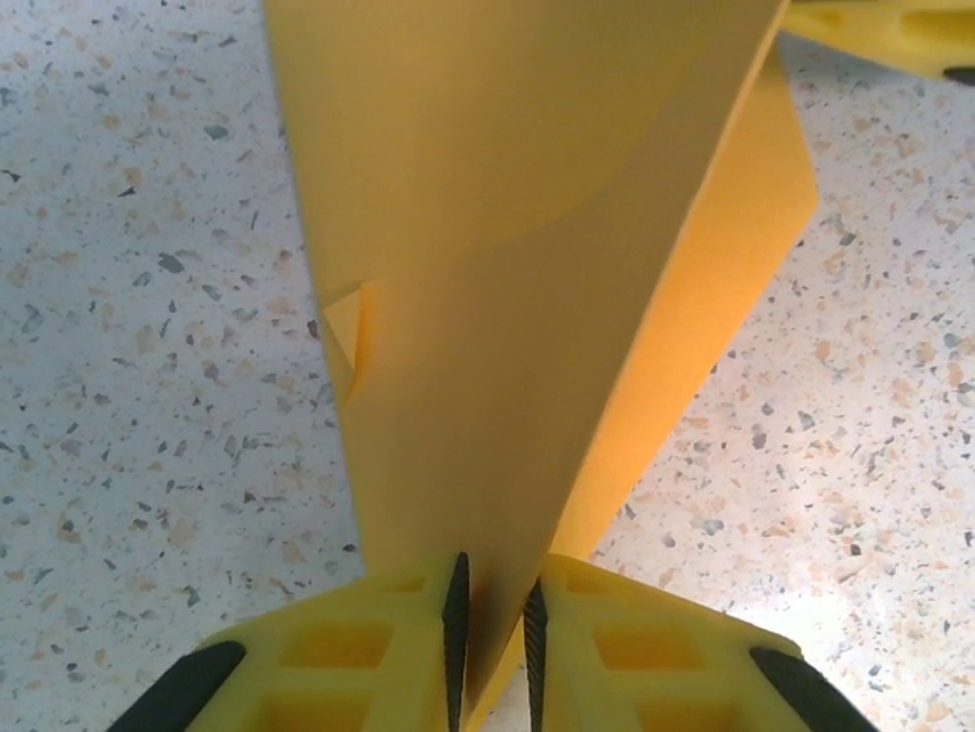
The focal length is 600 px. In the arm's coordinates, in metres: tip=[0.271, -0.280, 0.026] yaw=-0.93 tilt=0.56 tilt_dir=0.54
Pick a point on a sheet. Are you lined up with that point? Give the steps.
Sheet: pixel (518, 229)
Where the gripper would land: (495, 583)
Error right in the image ≈ 0.005 m
Error up in the image ≈ 0.061 m
Image right, in the arm's axes = (cos(yaw), sin(yaw)) = (cos(-0.93), sin(-0.93)) = (0.598, -0.802)
Image up, in the arm's axes = (-sin(yaw), cos(yaw)) = (0.802, 0.598)
Move = error right × image right + error up × image up = 0.005 × (0.598, -0.802) + 0.061 × (0.802, 0.598) = (0.052, 0.032) m
New position = tip + move = (0.271, -0.280) + (0.052, 0.032) = (0.323, -0.248) m
Length of the move = √(0.052² + 0.032²) = 0.061 m
Lined up (within 0.02 m)? 0.061 ≥ 0.02, so no
